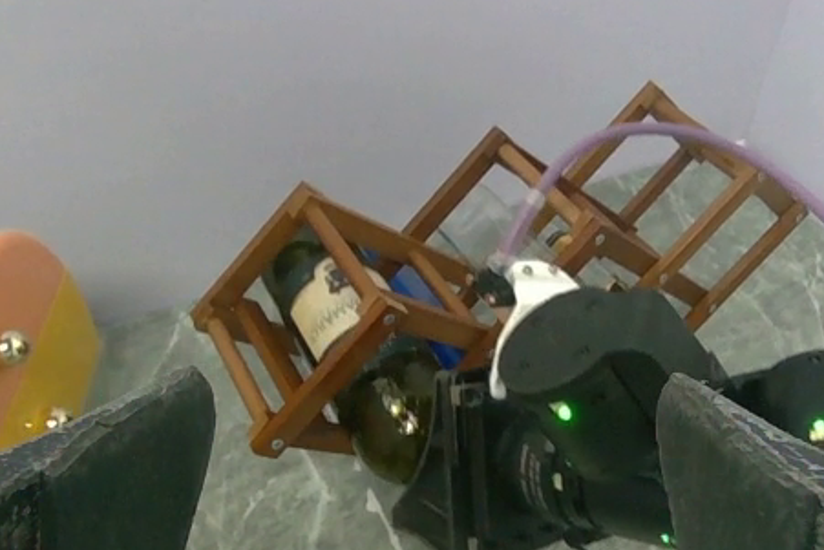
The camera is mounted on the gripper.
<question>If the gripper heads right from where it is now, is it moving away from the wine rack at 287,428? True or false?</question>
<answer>true</answer>
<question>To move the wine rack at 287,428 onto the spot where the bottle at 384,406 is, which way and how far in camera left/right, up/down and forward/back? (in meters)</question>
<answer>right: 0.057m, up: 0.012m, forward: 0.010m</answer>
